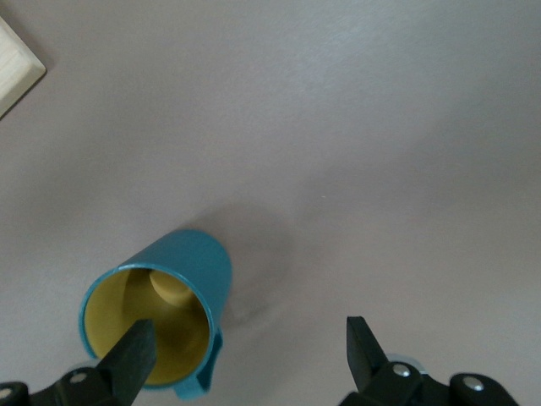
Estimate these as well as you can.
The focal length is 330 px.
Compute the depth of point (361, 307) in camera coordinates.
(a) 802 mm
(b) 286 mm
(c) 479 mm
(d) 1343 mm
b

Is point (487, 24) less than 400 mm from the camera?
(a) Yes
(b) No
a

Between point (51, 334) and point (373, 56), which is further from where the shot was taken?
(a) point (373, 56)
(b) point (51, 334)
b

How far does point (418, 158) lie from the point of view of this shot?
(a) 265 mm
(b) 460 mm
a

